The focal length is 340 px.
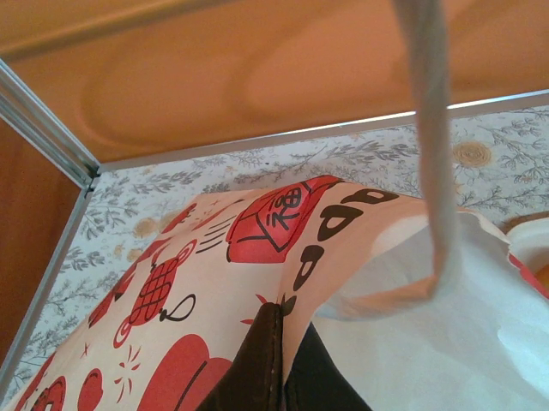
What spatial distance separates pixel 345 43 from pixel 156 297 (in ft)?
1.145

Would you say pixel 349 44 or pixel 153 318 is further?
pixel 349 44

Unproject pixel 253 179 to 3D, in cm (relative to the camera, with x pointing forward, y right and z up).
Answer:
(42.8, -2.7, 3.2)

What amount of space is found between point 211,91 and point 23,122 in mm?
267

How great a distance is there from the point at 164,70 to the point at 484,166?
39.3 cm

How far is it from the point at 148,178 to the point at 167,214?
0.082 m

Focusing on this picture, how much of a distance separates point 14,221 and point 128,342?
0.391m

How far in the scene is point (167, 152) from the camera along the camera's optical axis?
51.1 centimetres

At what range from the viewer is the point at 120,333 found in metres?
0.178

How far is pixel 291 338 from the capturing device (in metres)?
0.071

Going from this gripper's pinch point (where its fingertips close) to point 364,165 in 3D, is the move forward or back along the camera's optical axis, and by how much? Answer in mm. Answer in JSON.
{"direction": "forward", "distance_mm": 303}

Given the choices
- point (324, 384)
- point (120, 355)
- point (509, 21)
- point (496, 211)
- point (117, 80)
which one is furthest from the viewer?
point (117, 80)

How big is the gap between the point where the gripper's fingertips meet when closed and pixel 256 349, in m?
0.030

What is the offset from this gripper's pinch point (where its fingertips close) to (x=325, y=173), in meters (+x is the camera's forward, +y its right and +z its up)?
(0.311, 0.059, 0.071)

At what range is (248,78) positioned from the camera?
42.8cm

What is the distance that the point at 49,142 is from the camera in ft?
1.619

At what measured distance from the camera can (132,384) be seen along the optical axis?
14.8cm

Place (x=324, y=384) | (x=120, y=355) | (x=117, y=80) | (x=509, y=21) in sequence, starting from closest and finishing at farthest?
(x=324, y=384), (x=120, y=355), (x=509, y=21), (x=117, y=80)

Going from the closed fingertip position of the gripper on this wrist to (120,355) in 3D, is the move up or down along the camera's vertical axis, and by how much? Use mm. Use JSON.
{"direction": "down", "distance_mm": 43}

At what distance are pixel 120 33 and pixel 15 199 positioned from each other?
0.872ft

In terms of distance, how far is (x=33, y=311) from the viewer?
404mm

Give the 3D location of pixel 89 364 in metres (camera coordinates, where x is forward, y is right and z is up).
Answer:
(0.180, -0.100, -0.087)

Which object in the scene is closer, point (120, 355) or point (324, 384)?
point (324, 384)

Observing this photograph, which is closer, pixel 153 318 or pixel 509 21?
pixel 153 318

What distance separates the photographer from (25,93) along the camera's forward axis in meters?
0.446

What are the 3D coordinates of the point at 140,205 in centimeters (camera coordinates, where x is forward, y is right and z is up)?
(45.1, -18.2, -0.1)

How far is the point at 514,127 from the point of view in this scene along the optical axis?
1.241ft
